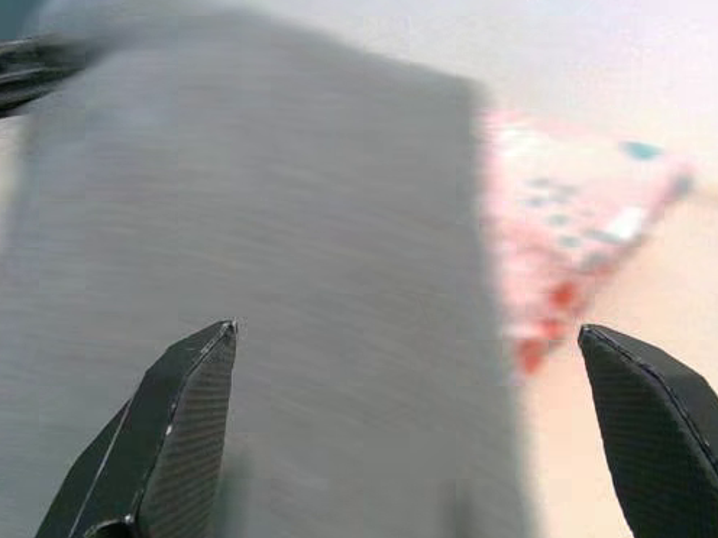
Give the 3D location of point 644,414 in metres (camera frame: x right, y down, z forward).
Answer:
(0.043, 0.022, 0.089)

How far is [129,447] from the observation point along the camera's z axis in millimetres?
74

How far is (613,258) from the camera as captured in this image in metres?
0.518

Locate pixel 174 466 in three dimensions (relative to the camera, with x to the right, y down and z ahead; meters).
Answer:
(-0.024, 0.026, 0.078)

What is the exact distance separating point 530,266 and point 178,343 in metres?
0.422

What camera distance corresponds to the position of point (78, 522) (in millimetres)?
66

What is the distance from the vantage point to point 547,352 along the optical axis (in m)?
0.550

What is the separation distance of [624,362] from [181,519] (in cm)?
7.2

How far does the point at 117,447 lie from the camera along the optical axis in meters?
0.074

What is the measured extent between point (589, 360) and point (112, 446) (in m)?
0.082

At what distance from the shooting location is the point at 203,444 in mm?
90

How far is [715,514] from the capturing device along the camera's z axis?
7.1 cm

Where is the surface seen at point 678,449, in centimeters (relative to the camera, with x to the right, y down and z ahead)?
(4.3, 2.4, 7.9)

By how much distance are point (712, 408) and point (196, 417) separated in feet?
0.241

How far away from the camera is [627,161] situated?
0.574m

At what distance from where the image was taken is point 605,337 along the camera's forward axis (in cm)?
10.3
